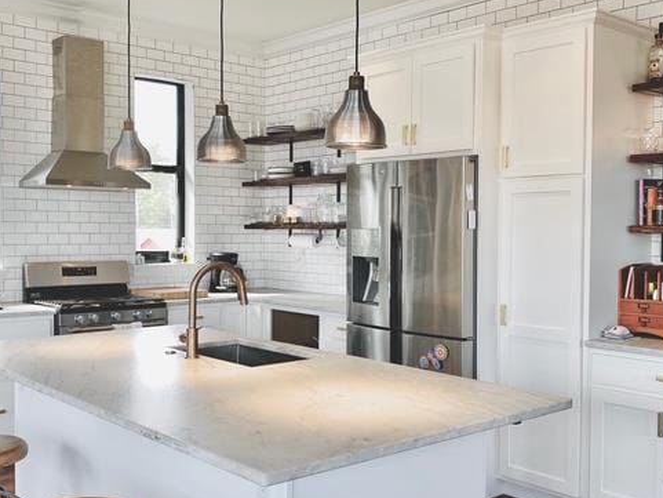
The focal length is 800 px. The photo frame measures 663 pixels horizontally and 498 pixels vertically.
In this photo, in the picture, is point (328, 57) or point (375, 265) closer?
point (375, 265)

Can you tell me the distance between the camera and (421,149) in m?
4.53

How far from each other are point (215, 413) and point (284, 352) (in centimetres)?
116

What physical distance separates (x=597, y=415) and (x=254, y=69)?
171 inches

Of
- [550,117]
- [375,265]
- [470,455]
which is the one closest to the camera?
[470,455]

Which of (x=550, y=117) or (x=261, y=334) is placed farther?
(x=261, y=334)

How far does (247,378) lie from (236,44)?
14.7ft

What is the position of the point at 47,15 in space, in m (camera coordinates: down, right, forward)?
(-1.62, -1.97, 5.69)

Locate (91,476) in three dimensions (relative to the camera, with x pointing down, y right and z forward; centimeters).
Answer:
(87, -92, 311)

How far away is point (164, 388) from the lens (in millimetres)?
2673

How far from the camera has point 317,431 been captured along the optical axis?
2.10 metres

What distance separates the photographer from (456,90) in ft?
14.2

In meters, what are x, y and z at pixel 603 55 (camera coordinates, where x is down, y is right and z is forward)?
(-0.94, 1.33, 3.86)

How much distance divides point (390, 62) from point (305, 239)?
195 cm

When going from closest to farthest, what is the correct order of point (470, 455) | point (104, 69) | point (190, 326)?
point (470, 455) < point (190, 326) < point (104, 69)

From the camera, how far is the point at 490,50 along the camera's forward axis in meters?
4.21

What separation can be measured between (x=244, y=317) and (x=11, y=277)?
1.63 m

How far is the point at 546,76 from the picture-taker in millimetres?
4018

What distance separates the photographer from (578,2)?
4.52m

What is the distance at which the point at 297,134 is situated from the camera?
20.2 feet

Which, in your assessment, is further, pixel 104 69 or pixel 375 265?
pixel 104 69

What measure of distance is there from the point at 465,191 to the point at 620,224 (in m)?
0.81

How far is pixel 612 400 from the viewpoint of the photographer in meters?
3.73
